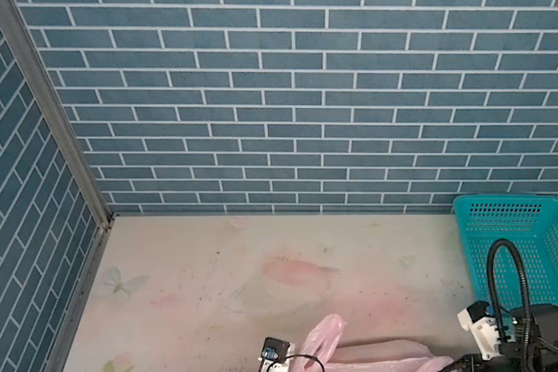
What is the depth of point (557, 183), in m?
1.212
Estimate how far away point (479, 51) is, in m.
0.951
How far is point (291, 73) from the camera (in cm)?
98.5
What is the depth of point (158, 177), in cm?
119.2
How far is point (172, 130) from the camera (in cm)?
108.7
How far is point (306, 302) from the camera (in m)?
1.073
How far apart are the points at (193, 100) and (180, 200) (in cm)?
30.5
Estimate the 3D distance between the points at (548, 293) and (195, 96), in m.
0.877
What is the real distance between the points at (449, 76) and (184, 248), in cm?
70.6
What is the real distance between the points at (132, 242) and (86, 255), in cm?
12.2
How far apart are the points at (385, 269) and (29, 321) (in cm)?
75.2
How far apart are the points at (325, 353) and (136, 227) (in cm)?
69.6
